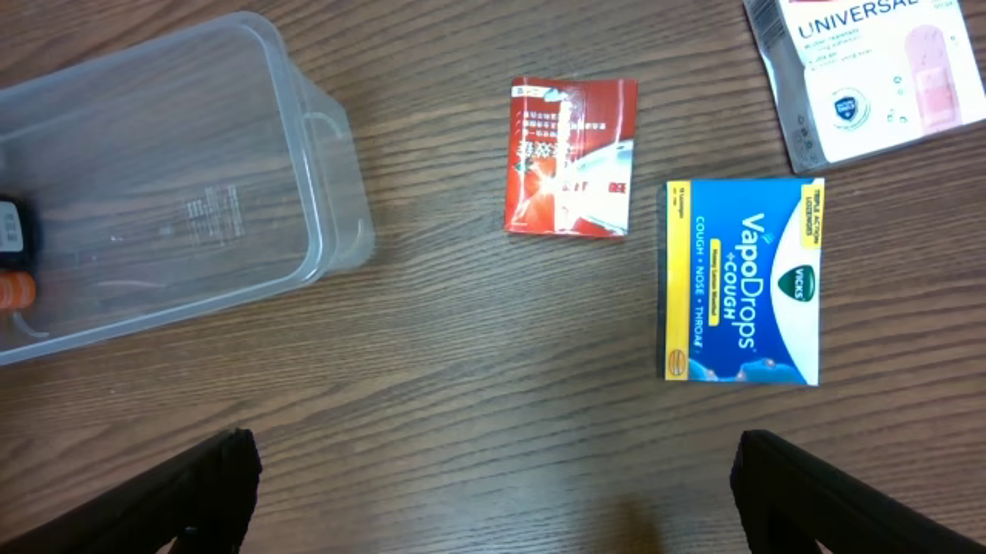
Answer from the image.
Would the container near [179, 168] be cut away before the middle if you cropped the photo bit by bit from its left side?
yes
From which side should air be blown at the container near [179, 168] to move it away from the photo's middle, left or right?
right
